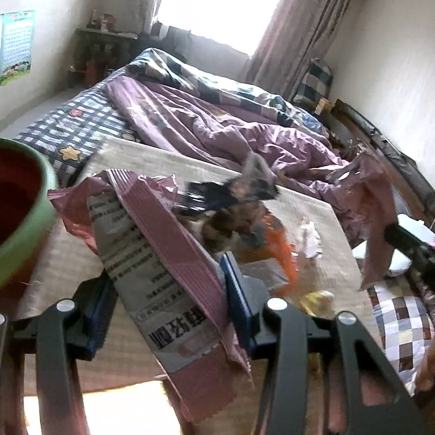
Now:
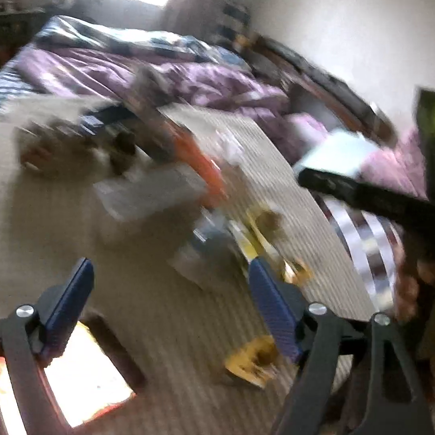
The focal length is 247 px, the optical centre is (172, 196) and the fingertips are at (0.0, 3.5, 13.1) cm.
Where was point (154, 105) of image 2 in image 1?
[256, 195]
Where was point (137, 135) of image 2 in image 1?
[234, 219]
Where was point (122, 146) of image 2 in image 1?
[221, 230]
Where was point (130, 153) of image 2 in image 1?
[225, 235]
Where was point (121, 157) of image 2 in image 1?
[216, 236]
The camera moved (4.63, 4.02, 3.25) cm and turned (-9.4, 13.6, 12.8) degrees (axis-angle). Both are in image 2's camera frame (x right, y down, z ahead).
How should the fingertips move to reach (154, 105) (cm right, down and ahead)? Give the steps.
Same point in image 1: (256, 195)
Lens distortion: too large to triangulate
Estimated depth ≈ 27.8 cm
Right of the camera ≈ -2.1 cm
Down from the camera ≈ -10.8 cm
From the fingertips = (right, down, depth) - fingertips = (-2.1, -10.8, 27.8) - (0.0, 3.5, 13.1) = (-2.1, -14.3, 14.7) cm
Would closing now pinch that exact spot? no
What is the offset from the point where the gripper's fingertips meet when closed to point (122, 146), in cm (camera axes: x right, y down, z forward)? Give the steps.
Same point in image 1: (221, 230)
Lens distortion: small
With the camera's turn undone = (221, 230) rotated by (9.4, -13.6, -12.8) degrees = (164, 184)
Shift in x = 164 - 122 = 42 px
Pixels from centre = 164 - 172 = -8 px
Depth = (focal length * move right - pixels from centre * move ahead) / shift = (247 * 4.63 - (-8) * 3.25) / 42 = (1143.61 - (-26)) / 42 = 1169.61 / 42 = 27.8 cm
Right of the camera ≈ -5.8 cm
Down from the camera ≈ -5.8 cm
From the fingertips = (right, down, depth) - fingertips = (-5.8, -5.8, 27.8) - (0.0, 3.5, 13.1) = (-5.8, -9.3, 14.7) cm
Would closing now pinch that exact spot? no
